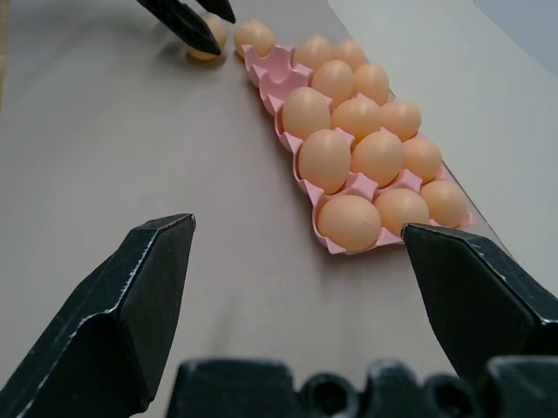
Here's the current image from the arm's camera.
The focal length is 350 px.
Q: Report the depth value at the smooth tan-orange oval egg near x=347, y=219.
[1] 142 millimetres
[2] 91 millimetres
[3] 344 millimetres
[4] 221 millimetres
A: [4]
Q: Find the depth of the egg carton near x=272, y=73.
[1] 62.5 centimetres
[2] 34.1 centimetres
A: [2]
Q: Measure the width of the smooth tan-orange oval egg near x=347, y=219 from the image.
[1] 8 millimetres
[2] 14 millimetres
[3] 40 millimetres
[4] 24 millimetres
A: [3]
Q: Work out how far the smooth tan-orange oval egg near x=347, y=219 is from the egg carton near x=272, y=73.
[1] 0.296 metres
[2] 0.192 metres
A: [2]
